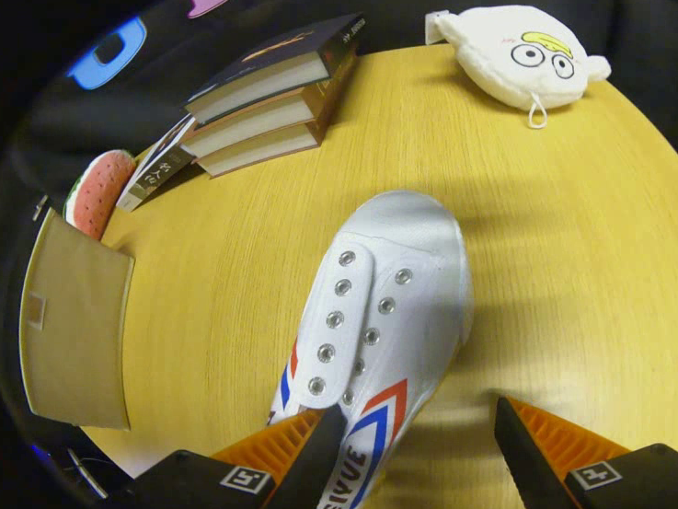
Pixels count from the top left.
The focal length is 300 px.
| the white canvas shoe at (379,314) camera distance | 14.0 centimetres |
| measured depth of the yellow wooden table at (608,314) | 12.8 centimetres |
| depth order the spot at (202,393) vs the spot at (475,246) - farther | the spot at (202,393) |
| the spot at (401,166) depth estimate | 25.3 centimetres |
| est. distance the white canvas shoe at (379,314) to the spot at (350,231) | 6.0 centimetres |
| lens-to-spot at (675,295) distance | 10.6 centimetres |
